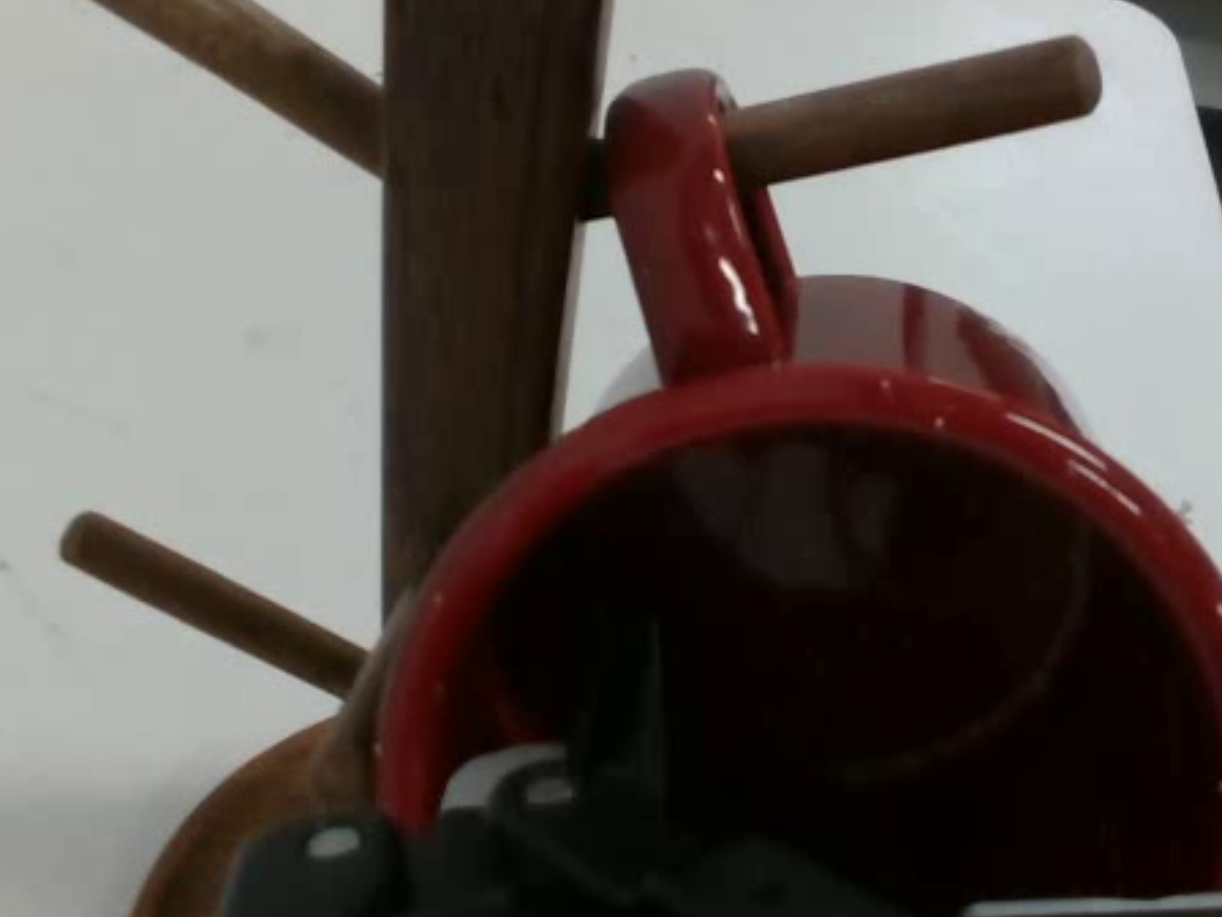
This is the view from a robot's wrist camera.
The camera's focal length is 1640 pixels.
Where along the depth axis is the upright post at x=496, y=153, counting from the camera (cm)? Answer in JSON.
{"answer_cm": 17.8}
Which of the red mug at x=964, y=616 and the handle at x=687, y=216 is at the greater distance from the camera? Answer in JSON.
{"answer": "red mug"}
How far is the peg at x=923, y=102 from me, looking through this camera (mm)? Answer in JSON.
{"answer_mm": 180}
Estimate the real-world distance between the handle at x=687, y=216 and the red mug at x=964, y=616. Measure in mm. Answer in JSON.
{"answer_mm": 93}
